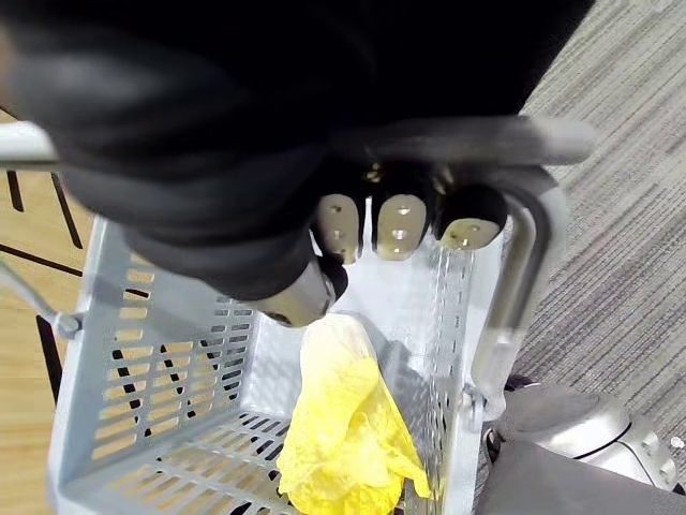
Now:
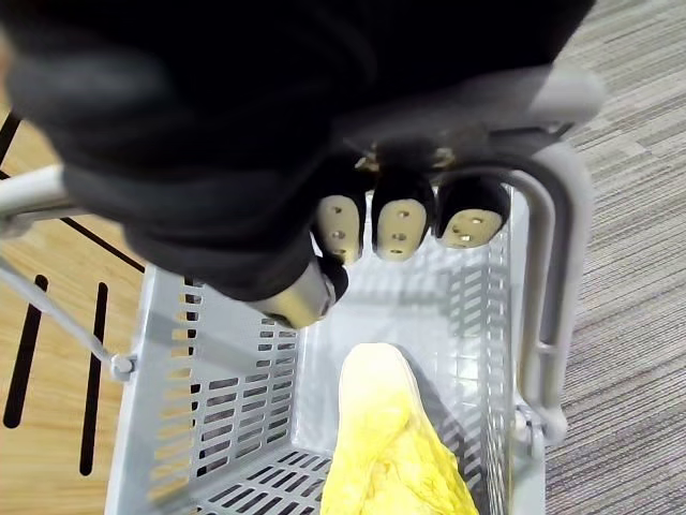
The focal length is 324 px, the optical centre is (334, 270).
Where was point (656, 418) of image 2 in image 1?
[634, 259]
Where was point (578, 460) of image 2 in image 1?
[580, 316]
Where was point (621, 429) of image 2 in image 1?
[607, 278]
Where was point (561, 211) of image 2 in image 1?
on the gripper
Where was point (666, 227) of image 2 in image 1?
[596, 94]
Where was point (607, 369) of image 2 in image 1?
[581, 233]
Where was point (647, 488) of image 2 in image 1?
[645, 318]
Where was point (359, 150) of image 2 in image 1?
on the gripper
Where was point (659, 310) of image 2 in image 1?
[610, 167]
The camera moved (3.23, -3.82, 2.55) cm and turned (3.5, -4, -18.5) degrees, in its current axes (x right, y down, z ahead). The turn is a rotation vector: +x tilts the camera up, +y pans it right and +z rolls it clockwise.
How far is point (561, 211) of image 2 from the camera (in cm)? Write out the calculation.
Same point in image 1: it moves with the camera, so can't triangulate
Depth by eye ≈ 6.3 cm
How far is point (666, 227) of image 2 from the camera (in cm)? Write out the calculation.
Same point in image 1: (596, 94)
Lens distortion: small
With the camera's turn undone = (596, 94) rotated by (-3.5, 4, 18.5) degrees = (671, 206)
Parallax in y = 206 - 227 = -21 px
Pixels from centre = 206 - 270 = -64 px
Depth = (focal length × move down - pixels from centre × move ahead) / parallax = (324 × (-3.82) - (-64) × 2.55) / (-21) = (-1237.68 - (-163.2)) / (-21) = -1074.48 / (-21) = 51.2 cm
